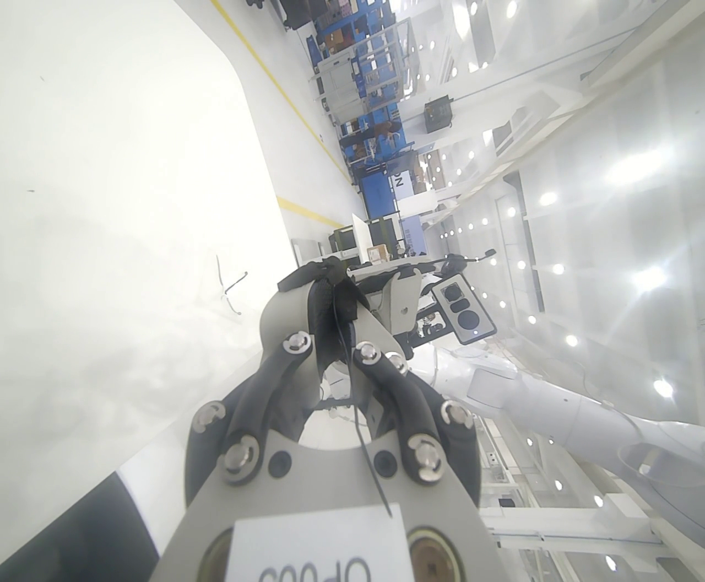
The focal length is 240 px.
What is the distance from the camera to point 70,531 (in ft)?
1.277

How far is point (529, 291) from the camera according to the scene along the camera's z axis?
198.13 inches

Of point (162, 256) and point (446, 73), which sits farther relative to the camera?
point (446, 73)

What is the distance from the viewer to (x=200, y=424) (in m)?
0.073

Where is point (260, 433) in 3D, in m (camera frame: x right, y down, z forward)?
(-0.021, 0.039, 0.067)

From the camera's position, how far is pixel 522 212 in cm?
497.9

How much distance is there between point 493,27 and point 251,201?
6463mm

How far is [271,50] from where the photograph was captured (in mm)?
2728

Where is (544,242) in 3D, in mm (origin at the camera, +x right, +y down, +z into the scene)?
(3802, -870, 4546)

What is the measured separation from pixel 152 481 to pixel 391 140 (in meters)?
6.152

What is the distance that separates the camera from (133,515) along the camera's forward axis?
45.4cm

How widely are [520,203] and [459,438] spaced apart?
6.407 m

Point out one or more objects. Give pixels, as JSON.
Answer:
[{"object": "strap", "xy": [361, 436]}]

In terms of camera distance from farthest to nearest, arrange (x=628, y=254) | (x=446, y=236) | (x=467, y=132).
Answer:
1. (x=446, y=236)
2. (x=467, y=132)
3. (x=628, y=254)

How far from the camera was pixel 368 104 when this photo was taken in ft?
15.597

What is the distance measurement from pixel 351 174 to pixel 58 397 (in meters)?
6.460

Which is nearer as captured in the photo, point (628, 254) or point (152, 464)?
point (152, 464)

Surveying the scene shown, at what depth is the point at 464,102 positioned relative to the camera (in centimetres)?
452.6
